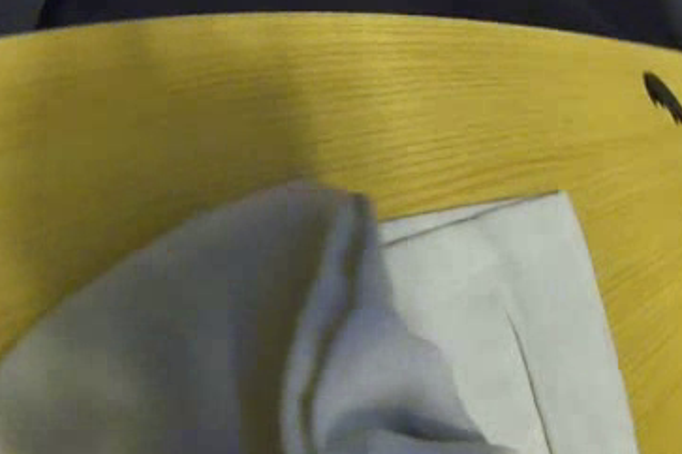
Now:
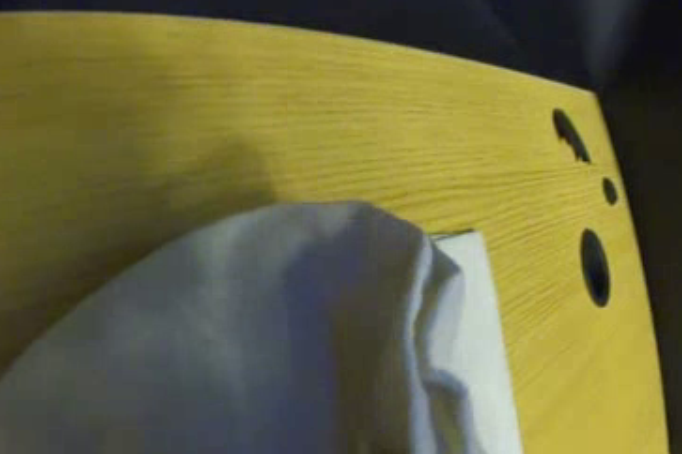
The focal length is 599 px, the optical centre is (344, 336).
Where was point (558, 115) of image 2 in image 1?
[650, 78]
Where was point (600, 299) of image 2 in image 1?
out of view
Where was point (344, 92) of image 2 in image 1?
[403, 71]
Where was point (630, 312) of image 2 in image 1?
out of view
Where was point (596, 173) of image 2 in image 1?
out of view
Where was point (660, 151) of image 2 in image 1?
out of view
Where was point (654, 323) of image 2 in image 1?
out of view
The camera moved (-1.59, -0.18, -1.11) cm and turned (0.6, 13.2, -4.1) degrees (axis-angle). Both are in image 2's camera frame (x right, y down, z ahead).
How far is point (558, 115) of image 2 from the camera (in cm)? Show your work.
In image 1: (650, 78)
Lens distortion: too large to triangulate
Estimated depth ≈ 39.0 cm
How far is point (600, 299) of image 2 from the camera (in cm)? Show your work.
In image 1: out of view, so can't triangulate
Estimated depth ≈ 38.8 cm
